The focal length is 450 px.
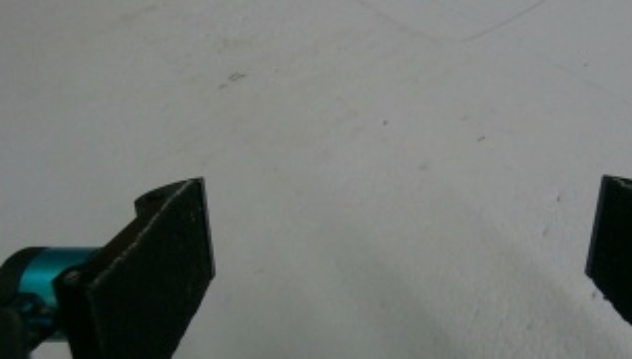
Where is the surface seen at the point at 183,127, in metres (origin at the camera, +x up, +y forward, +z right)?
(0.024, 0.217, -0.062)

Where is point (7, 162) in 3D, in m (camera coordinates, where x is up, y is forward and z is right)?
(0.007, 0.210, -0.137)

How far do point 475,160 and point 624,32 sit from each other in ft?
0.483

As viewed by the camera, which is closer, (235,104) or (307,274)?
(307,274)

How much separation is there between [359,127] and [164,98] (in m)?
0.100

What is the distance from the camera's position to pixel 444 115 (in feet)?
0.696

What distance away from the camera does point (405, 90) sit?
8.89 inches

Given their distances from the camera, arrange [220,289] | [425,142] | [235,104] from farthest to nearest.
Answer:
1. [235,104]
2. [425,142]
3. [220,289]

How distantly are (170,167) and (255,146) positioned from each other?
0.037 m

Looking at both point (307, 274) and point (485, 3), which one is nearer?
point (307, 274)

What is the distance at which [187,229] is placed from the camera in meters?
0.091

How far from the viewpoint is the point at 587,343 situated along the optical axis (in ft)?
0.452

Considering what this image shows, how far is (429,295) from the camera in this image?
0.500ft

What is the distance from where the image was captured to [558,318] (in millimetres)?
144

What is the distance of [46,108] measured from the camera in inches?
9.19

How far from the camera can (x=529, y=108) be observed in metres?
0.211

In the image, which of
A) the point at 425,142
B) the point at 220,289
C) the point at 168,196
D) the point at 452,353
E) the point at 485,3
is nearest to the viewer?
the point at 168,196

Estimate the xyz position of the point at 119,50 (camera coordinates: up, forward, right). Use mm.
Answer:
(73, 264, -111)

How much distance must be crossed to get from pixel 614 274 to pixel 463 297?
0.069 meters

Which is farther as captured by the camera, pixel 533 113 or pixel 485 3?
pixel 485 3

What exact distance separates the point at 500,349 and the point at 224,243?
0.339 ft

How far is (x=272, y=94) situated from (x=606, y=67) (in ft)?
0.584

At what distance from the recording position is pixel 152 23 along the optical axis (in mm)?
281
